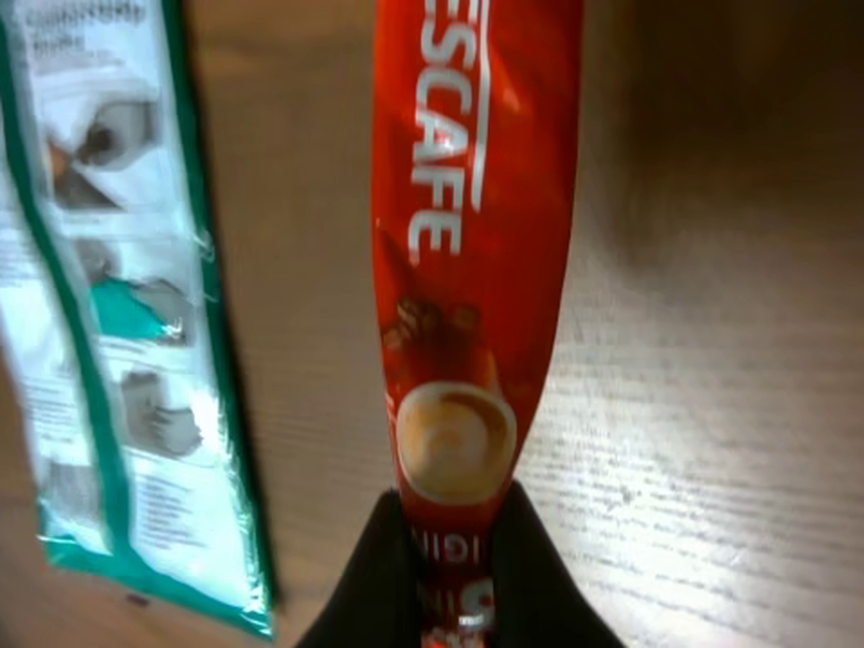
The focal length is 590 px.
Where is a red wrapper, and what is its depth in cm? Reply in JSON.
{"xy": [477, 60], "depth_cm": 7.3}
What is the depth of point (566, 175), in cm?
7.9
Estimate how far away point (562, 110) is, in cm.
7.7
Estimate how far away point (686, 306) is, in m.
0.142
